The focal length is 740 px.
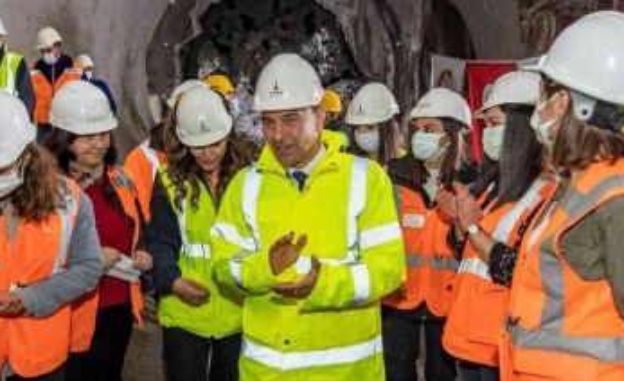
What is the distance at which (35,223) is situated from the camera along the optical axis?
224cm

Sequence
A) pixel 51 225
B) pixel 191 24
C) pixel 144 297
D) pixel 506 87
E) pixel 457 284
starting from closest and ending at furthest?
pixel 51 225
pixel 457 284
pixel 506 87
pixel 144 297
pixel 191 24

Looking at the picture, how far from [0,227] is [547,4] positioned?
7.06m

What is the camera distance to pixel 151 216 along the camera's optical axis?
3168mm

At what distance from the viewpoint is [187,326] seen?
10.0ft

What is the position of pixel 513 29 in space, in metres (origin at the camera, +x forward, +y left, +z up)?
(8.54, -2.30, 1.84)

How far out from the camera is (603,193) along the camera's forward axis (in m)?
1.66

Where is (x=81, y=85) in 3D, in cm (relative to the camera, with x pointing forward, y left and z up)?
(294, 93, 42)

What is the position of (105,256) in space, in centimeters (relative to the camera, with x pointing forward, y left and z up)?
(273, 77, -24)

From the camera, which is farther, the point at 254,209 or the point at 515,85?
the point at 515,85

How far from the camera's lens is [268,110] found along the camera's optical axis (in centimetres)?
240

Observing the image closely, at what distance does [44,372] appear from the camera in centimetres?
233

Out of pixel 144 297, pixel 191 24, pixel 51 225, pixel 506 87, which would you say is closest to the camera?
pixel 51 225

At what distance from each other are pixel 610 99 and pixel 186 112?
1.78m

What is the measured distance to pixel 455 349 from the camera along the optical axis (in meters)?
2.65

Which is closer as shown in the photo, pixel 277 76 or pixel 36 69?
pixel 277 76

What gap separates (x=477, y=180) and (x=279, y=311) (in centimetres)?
115

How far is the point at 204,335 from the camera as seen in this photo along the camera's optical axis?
3.06 m

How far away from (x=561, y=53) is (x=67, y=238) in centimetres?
156

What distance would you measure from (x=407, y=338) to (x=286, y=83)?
154 cm

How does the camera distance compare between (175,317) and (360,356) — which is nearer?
(360,356)

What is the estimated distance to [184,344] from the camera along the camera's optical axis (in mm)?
3083

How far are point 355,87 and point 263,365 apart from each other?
381 inches
